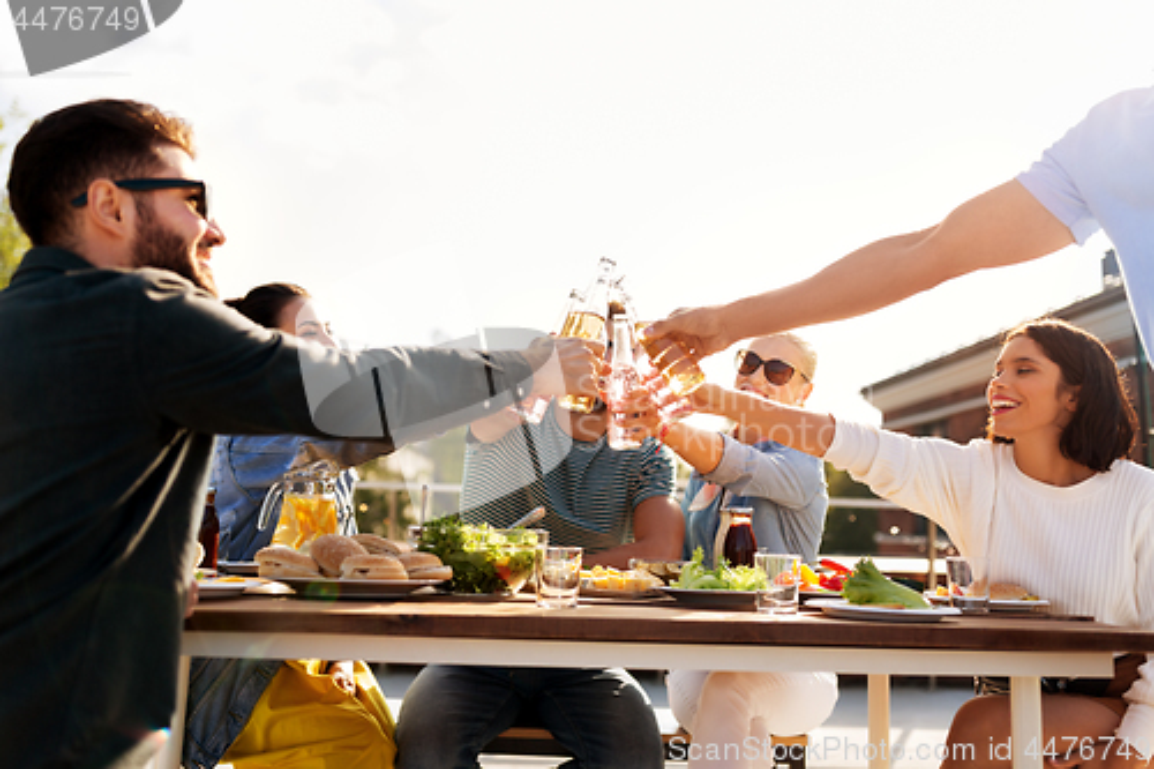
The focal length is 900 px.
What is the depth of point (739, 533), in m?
2.359
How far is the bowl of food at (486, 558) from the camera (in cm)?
197.2
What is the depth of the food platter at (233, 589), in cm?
165.9
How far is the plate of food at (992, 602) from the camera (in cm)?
203.9
